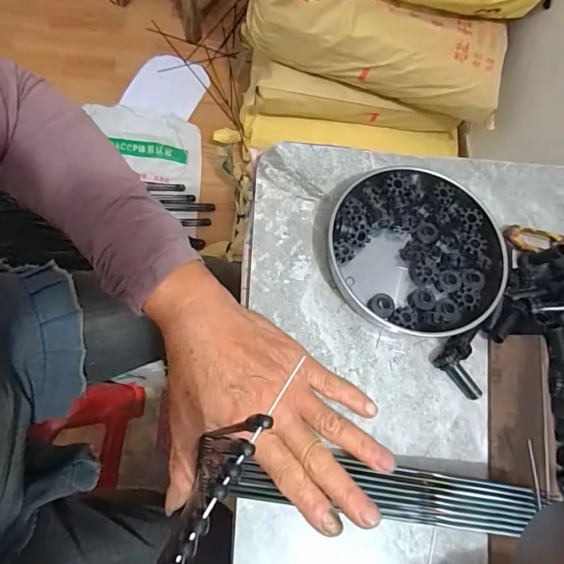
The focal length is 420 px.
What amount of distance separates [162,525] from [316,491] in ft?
0.92

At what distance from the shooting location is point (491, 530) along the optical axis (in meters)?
0.27

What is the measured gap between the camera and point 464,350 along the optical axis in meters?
0.32

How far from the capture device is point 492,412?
0.31m

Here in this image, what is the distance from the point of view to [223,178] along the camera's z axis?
4.157 ft

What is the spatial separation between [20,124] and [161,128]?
43.07 inches

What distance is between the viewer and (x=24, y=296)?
459 mm

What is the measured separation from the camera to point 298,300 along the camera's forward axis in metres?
0.33

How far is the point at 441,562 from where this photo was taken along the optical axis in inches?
11.23

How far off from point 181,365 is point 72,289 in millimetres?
258

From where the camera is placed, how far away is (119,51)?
4.764 ft

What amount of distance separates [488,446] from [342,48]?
88.1 cm

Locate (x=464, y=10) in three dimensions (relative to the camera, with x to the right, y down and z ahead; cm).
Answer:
(40.4, -60.4, 92.2)

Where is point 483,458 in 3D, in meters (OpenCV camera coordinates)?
(0.143, 0.125, 0.309)

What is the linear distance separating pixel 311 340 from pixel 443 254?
13.0 centimetres

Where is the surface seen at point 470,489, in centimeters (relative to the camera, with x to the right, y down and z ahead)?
(12.0, 13.2, 27.8)

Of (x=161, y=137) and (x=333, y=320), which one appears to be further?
(x=161, y=137)

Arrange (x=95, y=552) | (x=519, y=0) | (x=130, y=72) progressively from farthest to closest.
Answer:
(x=130, y=72), (x=519, y=0), (x=95, y=552)

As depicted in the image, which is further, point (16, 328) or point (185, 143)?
point (185, 143)

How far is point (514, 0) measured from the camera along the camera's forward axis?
899 millimetres

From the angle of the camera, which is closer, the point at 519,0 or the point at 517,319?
the point at 517,319

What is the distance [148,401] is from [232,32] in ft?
4.26

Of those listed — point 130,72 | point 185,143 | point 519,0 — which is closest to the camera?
point 519,0
